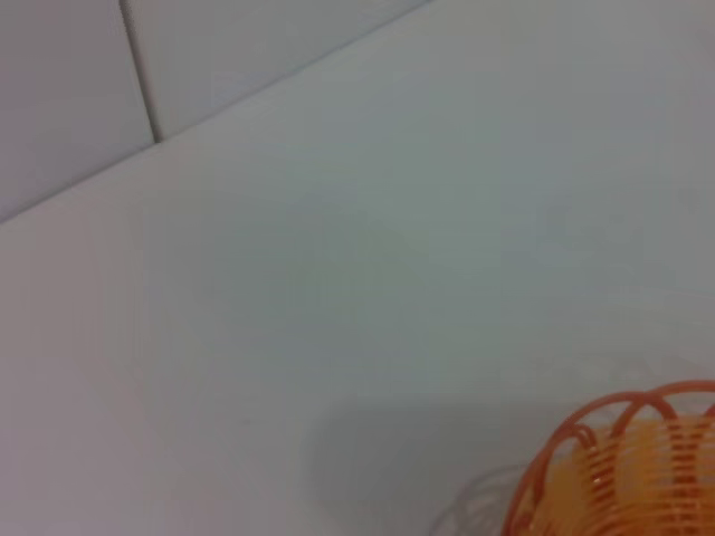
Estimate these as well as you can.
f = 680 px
Operator: Can you tell how far the spot at (344, 463) is from the camera?
Robot: 25.4 cm
Operator: i need the depth for the spot at (432, 345)
Robot: 28.9 cm
Operator: What distance separates the spot at (657, 302) from the camera?
Robot: 30.3 cm
Operator: More than 20 cm between the camera and the spot at (486, 304)? (yes/no)
Robot: yes
Operator: Could you estimate how far the spot at (615, 347) is from the camera?
Robot: 28.7 cm
Operator: Depth to the spot at (169, 264), please.
Robot: 32.2 cm
Operator: For this image, determine the depth of the spot at (629, 279).
Robot: 31.1 cm
